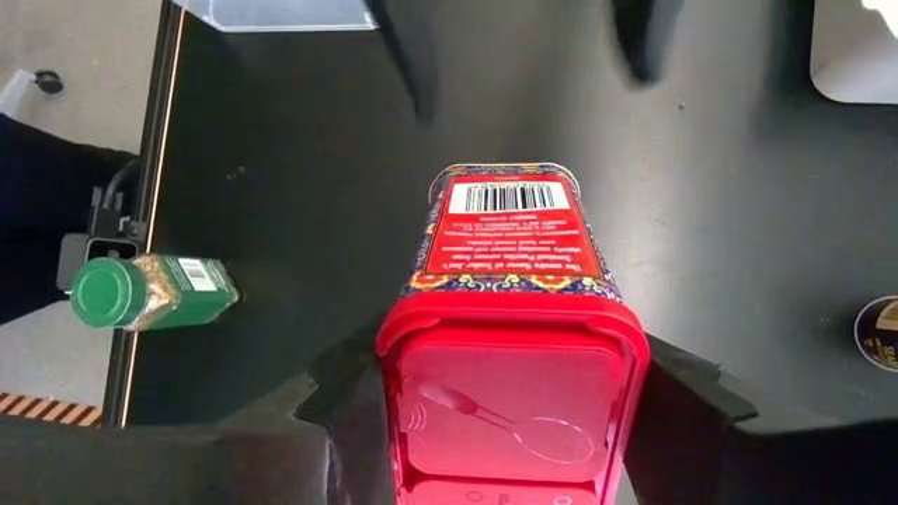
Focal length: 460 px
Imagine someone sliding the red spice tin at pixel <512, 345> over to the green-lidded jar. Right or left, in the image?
Left.
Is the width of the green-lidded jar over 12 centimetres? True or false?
False.
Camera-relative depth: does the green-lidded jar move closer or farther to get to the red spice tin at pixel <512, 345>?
Closer.
